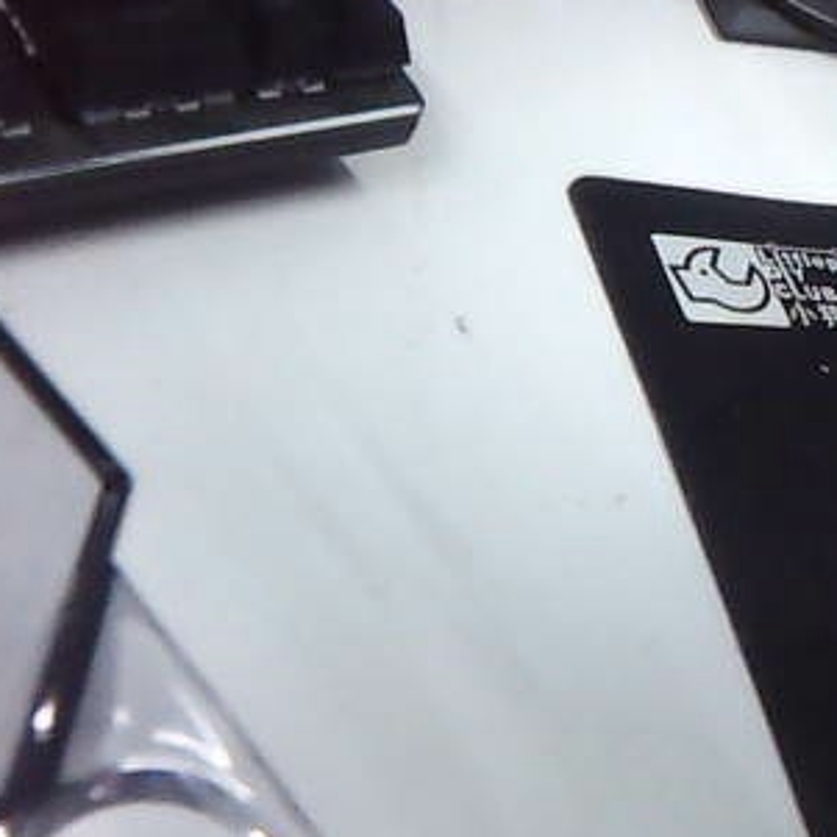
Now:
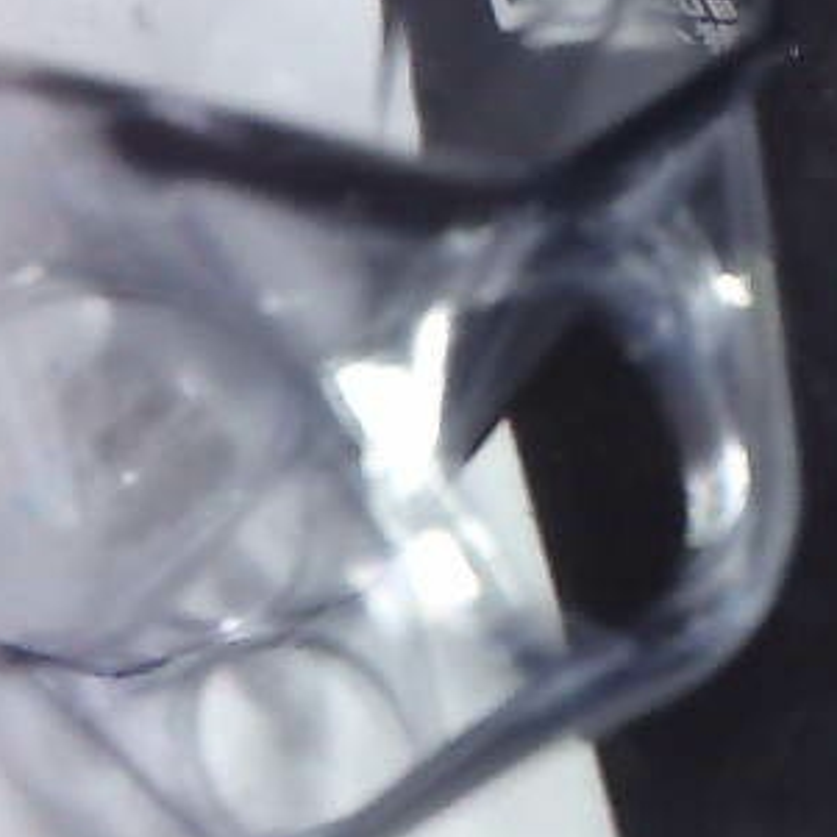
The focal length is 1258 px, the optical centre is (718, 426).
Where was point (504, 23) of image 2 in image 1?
[689, 316]
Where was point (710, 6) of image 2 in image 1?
[823, 293]
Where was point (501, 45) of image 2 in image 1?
[689, 332]
